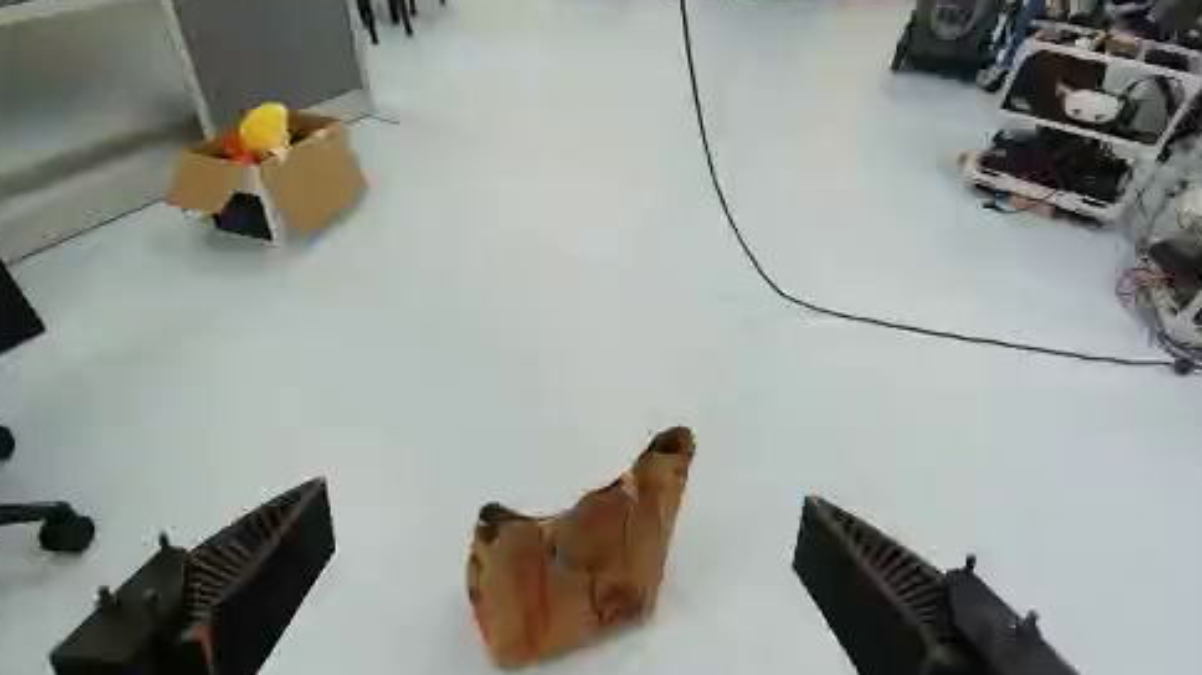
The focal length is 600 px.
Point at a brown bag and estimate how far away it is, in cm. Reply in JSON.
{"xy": [552, 581], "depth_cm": 88.0}
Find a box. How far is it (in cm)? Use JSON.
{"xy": [304, 192], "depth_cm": 191.9}
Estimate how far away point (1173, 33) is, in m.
2.910
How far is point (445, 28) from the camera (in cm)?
474.6
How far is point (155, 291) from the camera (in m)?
1.799
